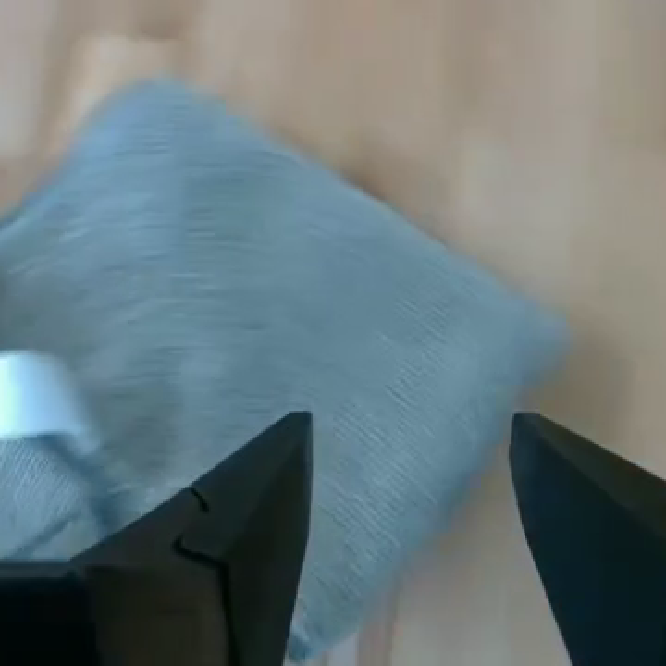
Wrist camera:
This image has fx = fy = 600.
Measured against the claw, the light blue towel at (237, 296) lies left.
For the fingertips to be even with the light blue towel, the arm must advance 10.0 cm.
